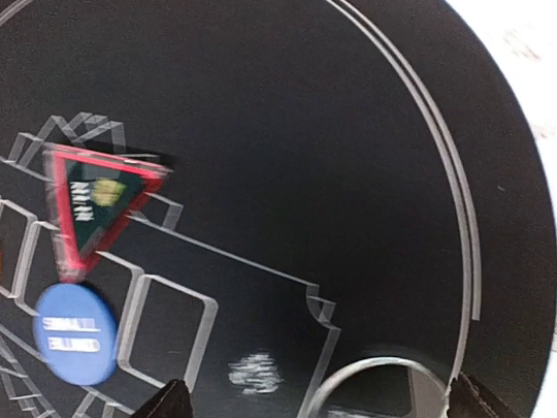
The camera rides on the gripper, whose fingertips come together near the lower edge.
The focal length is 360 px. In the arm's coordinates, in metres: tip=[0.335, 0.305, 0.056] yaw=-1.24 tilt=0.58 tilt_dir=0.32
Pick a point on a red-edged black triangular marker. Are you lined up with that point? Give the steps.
Red-edged black triangular marker: at (97, 188)
Spot straight below the gripper: (319, 363)
Error right in the picture ≈ -0.099 m
Error up in the picture ≈ 0.073 m
Picture right, in the arm's axes = (cos(yaw), sin(yaw)) = (cos(-1.24), sin(-1.24)) = (0.325, -0.946)
Picture up, in the arm's axes = (-sin(yaw), cos(yaw)) = (0.946, 0.325)
Move = error right · picture right + error up · picture up = -0.099 · (0.325, -0.946) + 0.073 · (0.946, 0.325) = (0.037, 0.117) m
Goal = tip + move = (0.335, 0.305) + (0.037, 0.117) = (0.372, 0.422) m
Length of the move = √(0.037² + 0.117²) = 0.123 m
Lined up (within 0.02 m)? 0.123 ≥ 0.02, so no
